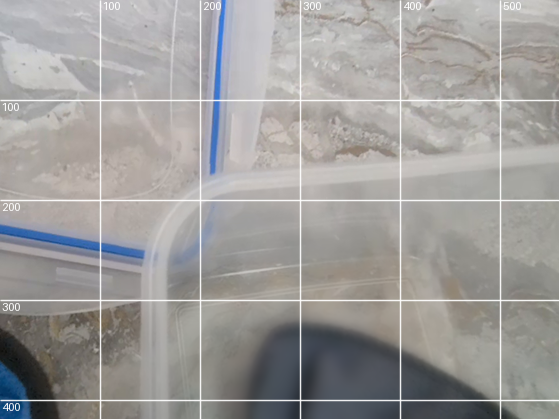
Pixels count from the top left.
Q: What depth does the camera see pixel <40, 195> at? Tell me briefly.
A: Looks like 14.4 cm.
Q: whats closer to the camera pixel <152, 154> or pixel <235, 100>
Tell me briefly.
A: pixel <152, 154>
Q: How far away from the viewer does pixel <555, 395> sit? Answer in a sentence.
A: I'd estimate 23.4 cm.
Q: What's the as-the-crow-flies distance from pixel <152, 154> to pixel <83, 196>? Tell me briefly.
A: ~3.5 cm
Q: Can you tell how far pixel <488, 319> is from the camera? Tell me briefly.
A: Somewhere near 23.4 cm.
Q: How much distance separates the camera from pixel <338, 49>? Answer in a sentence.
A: I'd estimate 24.5 cm.
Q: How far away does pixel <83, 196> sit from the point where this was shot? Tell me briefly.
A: Estimated at 15.2 cm.
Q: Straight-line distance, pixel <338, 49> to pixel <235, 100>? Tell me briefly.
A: Just about 7.1 cm.
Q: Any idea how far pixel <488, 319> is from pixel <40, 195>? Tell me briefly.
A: Somewhere around 21.7 cm.
